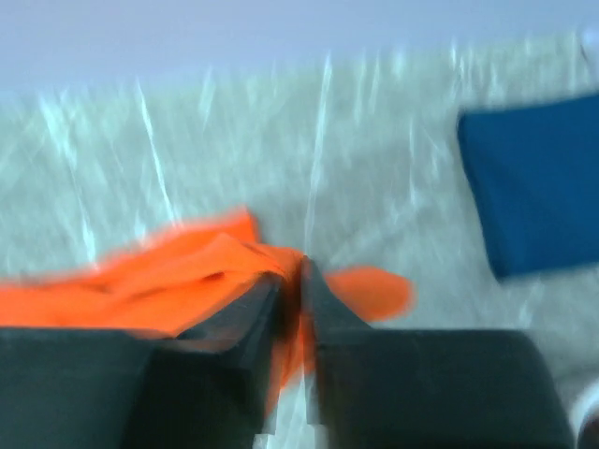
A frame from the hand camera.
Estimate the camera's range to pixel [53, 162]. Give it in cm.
~44.2 cm
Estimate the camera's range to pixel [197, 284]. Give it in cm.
~39.2 cm
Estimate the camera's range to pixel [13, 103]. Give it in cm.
~45.7 cm
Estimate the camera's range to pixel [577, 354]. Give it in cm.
~39.8 cm
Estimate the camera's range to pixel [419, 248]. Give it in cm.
~42.1 cm
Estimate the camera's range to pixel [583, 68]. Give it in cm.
~46.6 cm
